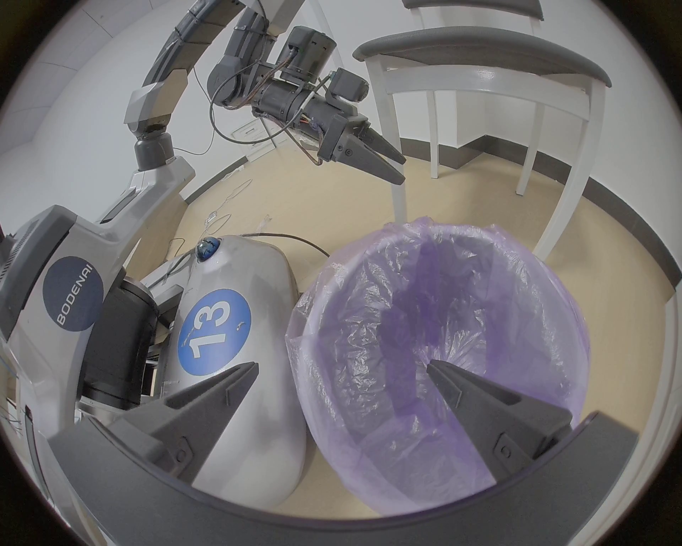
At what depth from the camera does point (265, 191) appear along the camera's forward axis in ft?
3.501

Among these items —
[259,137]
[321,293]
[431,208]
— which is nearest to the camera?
[321,293]

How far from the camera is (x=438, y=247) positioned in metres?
0.173

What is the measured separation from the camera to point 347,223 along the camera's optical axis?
23.85 inches

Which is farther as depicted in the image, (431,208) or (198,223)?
(198,223)

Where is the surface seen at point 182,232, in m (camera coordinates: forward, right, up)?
(1.311, -1.430, 0.373)

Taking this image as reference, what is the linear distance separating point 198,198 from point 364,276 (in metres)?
2.775

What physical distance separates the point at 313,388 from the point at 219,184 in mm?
2532

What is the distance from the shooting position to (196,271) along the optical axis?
0.222 m

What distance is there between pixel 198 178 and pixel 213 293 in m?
2.718

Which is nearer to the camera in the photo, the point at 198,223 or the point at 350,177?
the point at 350,177

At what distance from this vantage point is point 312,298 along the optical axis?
0.154 meters

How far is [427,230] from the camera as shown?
0.167 m

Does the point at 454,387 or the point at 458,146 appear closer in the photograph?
the point at 454,387

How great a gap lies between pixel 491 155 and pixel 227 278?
1.111 metres

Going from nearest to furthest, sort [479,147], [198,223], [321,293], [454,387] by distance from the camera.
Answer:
[454,387]
[321,293]
[479,147]
[198,223]

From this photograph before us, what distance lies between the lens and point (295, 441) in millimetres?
115

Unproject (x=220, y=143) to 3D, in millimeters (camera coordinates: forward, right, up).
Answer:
(1742, -1507, 1631)

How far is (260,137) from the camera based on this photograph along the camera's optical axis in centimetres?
184.7

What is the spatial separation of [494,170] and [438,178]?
27.4cm

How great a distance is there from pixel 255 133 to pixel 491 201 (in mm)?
2508

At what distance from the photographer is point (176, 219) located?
1515mm

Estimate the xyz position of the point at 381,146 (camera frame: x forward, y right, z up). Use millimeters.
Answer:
(232, 59, 185)
